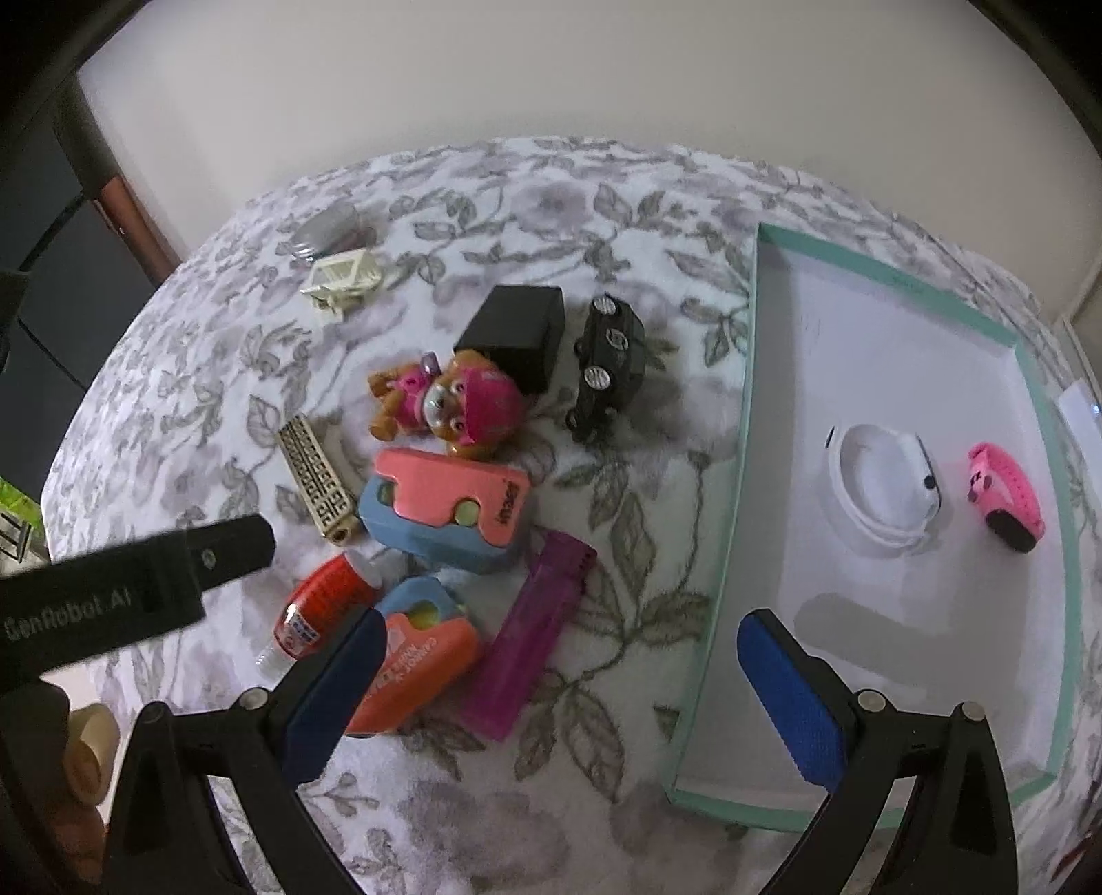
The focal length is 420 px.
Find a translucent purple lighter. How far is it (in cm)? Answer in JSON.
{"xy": [531, 641], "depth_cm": 14.0}
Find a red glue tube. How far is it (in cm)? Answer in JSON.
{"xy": [314, 606], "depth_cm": 14.1}
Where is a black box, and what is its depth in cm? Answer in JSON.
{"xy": [517, 338], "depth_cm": 17.5}
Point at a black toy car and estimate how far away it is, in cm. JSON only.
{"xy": [607, 365], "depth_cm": 16.2}
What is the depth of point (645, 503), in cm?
16.7
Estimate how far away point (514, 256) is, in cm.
24.9
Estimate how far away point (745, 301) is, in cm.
21.0
